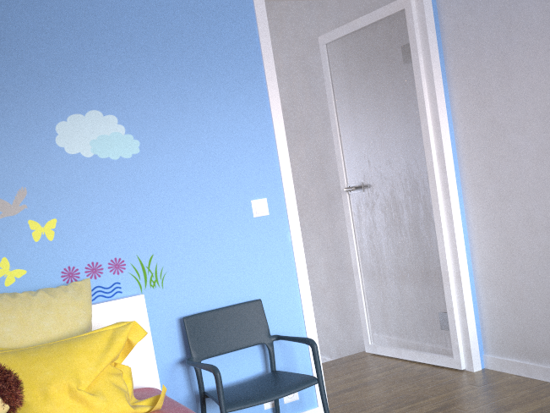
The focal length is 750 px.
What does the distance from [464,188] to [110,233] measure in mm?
1909

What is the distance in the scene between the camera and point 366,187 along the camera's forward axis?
464 centimetres

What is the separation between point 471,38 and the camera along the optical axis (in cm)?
381

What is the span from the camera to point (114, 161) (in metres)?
3.27

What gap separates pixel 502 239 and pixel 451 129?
666 millimetres

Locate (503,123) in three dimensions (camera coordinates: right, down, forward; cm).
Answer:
(113, -41, 369)

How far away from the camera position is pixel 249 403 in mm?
3013

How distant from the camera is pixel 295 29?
5.48 meters

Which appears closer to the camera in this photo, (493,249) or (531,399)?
(531,399)

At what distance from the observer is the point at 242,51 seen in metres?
3.54

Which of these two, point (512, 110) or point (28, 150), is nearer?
point (28, 150)

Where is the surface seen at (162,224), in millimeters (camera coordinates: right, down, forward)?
(-493, 82, 3340)

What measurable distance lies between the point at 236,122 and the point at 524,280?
1637 millimetres

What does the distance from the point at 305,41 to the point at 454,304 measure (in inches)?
89.7

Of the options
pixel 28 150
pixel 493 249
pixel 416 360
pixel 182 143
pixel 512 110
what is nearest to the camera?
pixel 28 150

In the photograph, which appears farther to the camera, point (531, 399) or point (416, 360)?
point (416, 360)

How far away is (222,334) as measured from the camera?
3.35m

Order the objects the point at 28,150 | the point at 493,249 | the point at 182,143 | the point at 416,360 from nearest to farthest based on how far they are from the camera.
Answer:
the point at 28,150 → the point at 182,143 → the point at 493,249 → the point at 416,360

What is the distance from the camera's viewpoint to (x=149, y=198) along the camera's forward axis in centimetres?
332

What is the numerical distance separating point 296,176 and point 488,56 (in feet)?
7.64

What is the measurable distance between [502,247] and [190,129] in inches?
66.8

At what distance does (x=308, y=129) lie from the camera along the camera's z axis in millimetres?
5521

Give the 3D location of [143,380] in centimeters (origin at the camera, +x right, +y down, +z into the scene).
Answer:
(-56, 74, 318)
